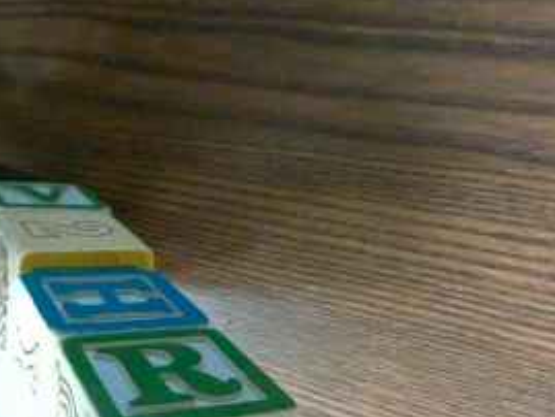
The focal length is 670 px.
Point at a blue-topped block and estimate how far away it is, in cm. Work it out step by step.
Position in the image: (100, 300)
Opposite edges: (37, 303), (187, 297)
Apparent span = sqrt((187 - 37)**2 + (303 - 297)**2) = 150 px
Physical span ~ 2.8 cm
Depth = focal length * physical span / apparent span = 670 * 2.8 / 150 = 12.5 cm
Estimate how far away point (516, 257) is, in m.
0.134
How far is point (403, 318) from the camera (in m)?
0.150
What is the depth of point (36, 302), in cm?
12.0
